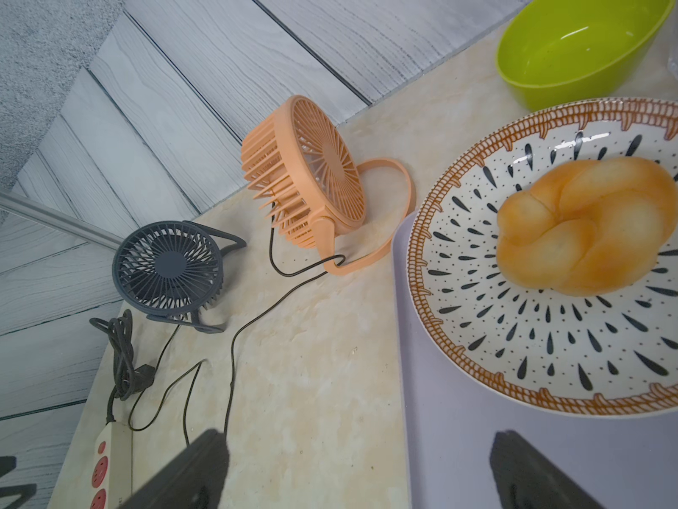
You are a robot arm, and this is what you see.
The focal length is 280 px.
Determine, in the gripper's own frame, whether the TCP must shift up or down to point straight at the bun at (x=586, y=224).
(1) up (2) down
1

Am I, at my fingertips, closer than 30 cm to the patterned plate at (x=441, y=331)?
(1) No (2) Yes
2

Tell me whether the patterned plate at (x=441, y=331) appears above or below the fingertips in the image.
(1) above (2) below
1

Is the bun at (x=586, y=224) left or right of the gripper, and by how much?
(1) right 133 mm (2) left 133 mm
1

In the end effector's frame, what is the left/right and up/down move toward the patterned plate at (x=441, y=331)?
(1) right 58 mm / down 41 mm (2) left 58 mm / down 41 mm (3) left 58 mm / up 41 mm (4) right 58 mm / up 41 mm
1

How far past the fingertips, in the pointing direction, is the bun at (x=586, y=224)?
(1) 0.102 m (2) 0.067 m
1

